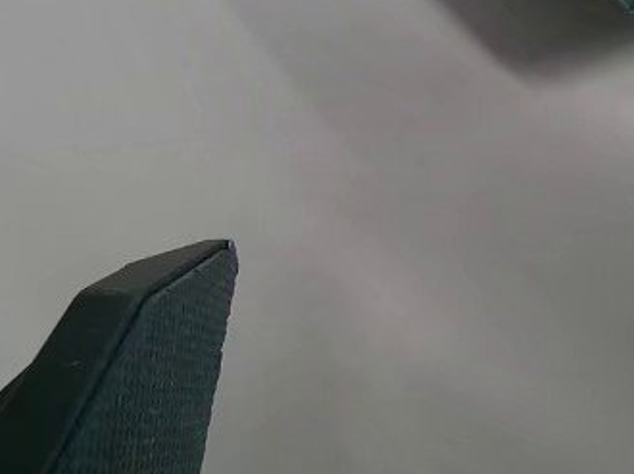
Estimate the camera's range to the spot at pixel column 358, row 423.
14cm
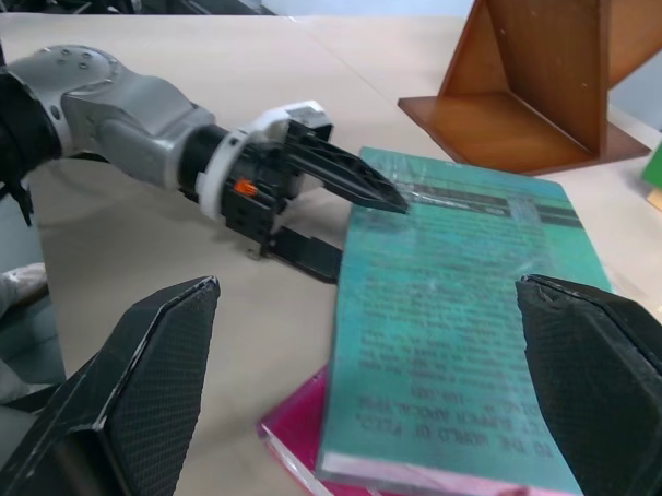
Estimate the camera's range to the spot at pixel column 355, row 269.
25cm
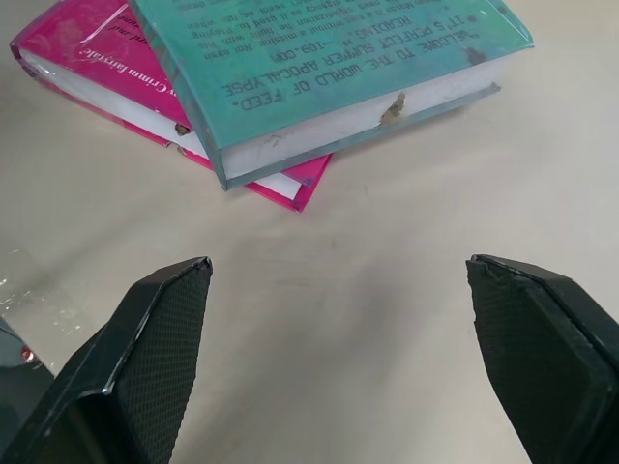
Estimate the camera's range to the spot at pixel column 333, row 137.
17cm
